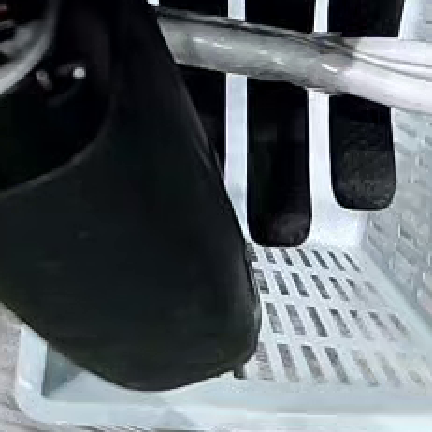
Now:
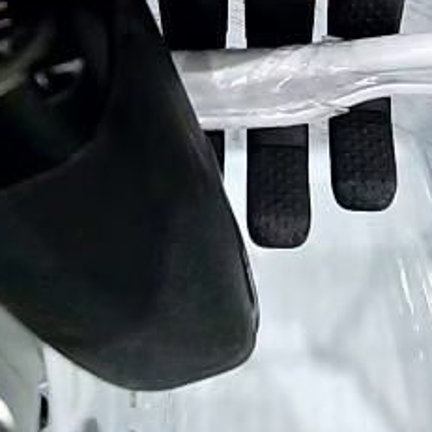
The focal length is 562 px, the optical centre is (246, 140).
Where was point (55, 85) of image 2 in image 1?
on the gripper
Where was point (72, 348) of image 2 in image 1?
on the gripper
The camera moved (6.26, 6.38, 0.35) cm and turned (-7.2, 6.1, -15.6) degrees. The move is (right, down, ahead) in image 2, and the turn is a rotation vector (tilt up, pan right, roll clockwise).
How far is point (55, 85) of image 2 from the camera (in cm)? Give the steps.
Same point in image 1: it moves with the camera, so can't triangulate
Depth ≈ 5.0 cm
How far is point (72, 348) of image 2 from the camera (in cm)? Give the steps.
Same point in image 1: it moves with the camera, so can't triangulate
Depth ≈ 7.9 cm
